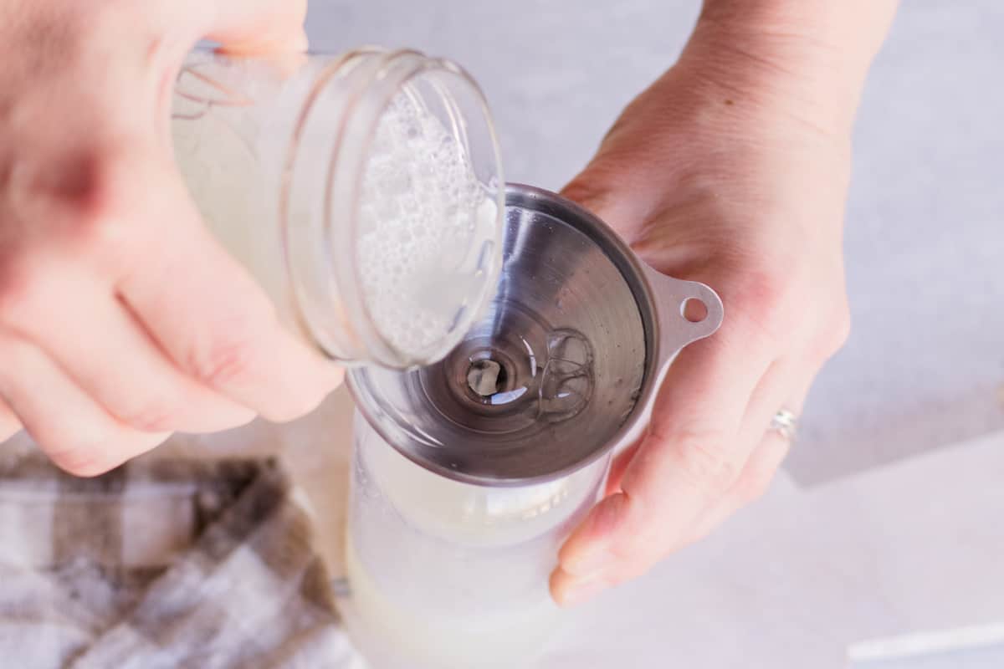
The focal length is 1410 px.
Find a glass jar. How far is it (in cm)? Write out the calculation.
Pixel: (350, 192)
Opposite edges: (192, 54), (478, 310)
Apparent size = √((478 - 192)² + (310 - 54)²) = 384 px
Actual size ≈ 8.6 cm
Distance from the camera = focal length · actual size / apparent size = 1410 · 8.6 / 384 = 31.6 cm
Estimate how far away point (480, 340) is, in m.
0.395
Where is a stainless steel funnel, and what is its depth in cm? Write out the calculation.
Pixel: (542, 356)
Opposite edges: (410, 458), (651, 269)
Apparent size = √((651 - 410)² + (458 - 269)²) = 306 px
Actual size ≈ 8.0 cm
Distance from the camera = focal length · actual size / apparent size = 1410 · 8.0 / 306 = 36.9 cm
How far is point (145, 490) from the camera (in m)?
0.492
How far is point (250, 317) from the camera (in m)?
0.300
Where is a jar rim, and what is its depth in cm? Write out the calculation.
Pixel: (350, 191)
Opposite edges: (375, 360), (386, 50)
Apparent size = √((386 - 375)² + (360 - 50)²) = 310 px
Actual size ≈ 6.6 cm
Distance from the camera = focal length · actual size / apparent size = 1410 · 6.6 / 310 = 30.0 cm
